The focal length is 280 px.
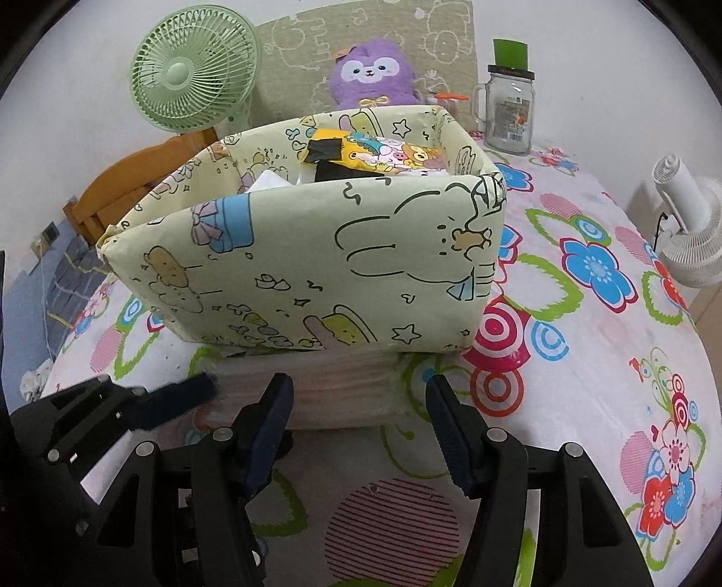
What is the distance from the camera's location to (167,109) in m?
0.248

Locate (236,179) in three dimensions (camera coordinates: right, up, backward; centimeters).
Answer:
(-11.1, 11.7, -21.4)

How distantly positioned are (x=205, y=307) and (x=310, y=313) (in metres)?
0.055

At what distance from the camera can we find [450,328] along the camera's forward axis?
4.73 inches

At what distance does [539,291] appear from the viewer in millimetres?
159

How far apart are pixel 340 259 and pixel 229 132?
0.624m

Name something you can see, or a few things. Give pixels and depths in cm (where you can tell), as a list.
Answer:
- flower-print table (587, 361): 12.1 cm
- white wall (587, 41)
- orange wooden chair (126, 189)

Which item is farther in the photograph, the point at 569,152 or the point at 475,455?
the point at 569,152

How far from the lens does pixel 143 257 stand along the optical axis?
9.5 cm

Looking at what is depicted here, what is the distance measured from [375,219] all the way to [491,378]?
0.102 m

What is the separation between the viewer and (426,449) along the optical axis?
113 mm

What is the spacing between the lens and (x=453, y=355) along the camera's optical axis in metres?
0.142

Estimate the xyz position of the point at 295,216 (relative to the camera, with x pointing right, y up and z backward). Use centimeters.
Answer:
(-2.0, 2.9, -8.2)

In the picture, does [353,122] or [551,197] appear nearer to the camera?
[353,122]

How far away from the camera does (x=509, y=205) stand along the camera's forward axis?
0.751ft

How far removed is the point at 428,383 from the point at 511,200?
0.744 ft

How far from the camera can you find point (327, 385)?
13.6cm

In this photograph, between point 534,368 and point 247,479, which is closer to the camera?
point 247,479
